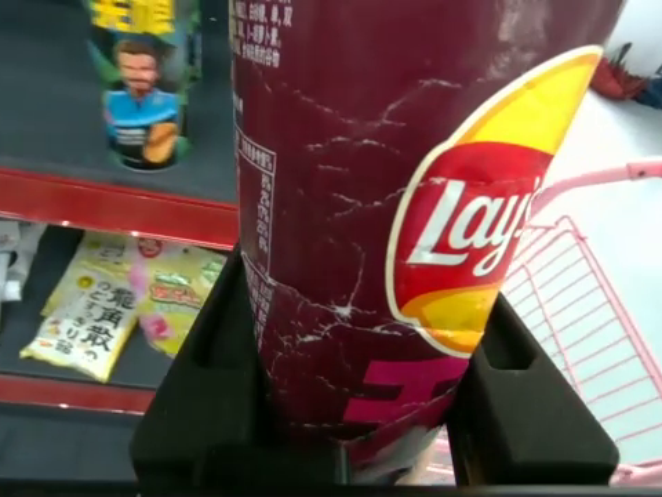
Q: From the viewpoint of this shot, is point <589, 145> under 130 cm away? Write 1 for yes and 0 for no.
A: 0
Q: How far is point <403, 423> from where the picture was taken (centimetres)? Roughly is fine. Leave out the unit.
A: 8
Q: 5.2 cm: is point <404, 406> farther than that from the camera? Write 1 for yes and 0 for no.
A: 1
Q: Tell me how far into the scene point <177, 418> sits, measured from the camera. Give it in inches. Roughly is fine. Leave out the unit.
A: 3
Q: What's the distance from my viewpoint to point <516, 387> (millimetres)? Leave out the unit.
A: 79
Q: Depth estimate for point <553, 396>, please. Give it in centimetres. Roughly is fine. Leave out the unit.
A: 8
